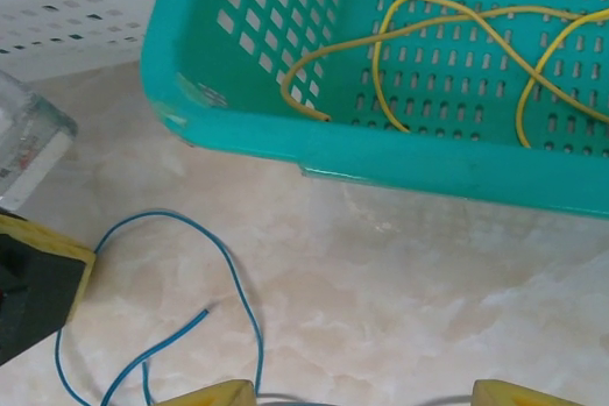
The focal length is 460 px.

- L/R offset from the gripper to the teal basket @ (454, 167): 25 mm right
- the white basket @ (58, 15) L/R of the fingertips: left
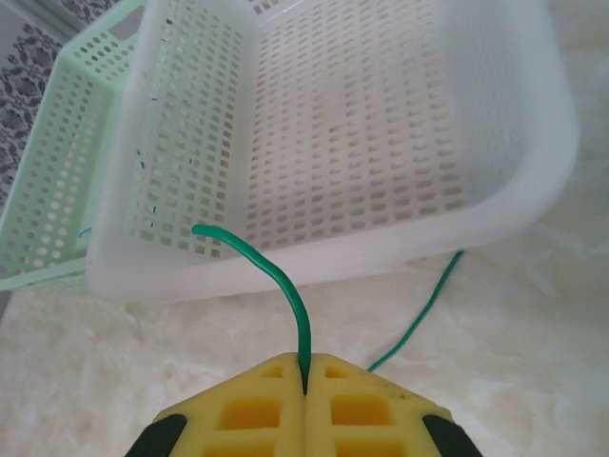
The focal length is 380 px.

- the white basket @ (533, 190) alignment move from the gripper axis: 69 mm right, 35 mm up
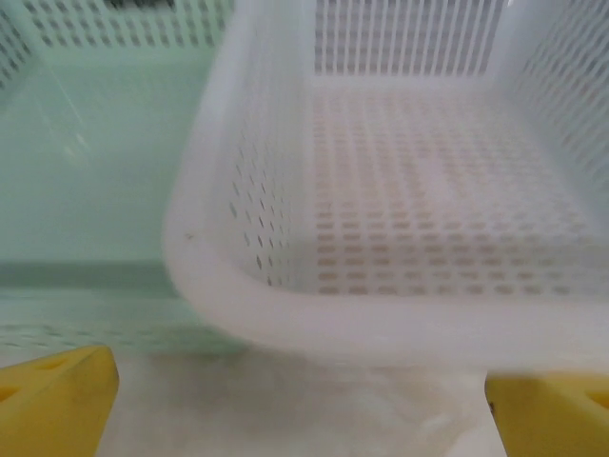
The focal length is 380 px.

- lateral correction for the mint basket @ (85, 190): left
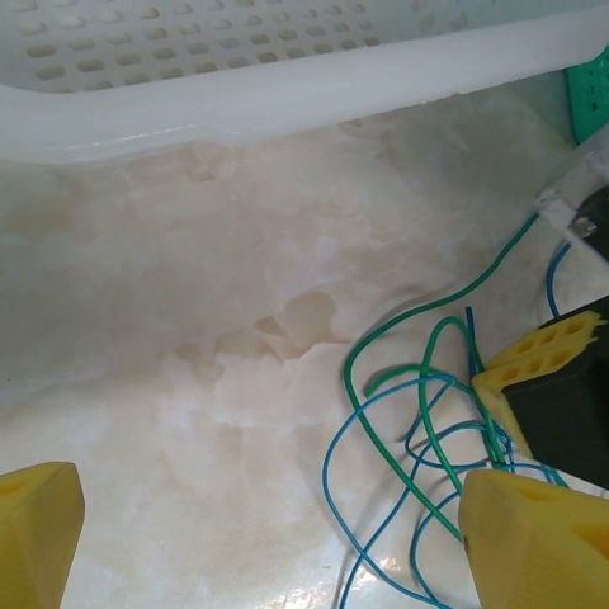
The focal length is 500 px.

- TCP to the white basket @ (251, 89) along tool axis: 49 mm
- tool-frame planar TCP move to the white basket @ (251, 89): 5 mm left, 67 mm up
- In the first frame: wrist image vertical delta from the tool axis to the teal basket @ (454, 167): 33 mm up
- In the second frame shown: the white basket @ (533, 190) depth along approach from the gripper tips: 38 mm
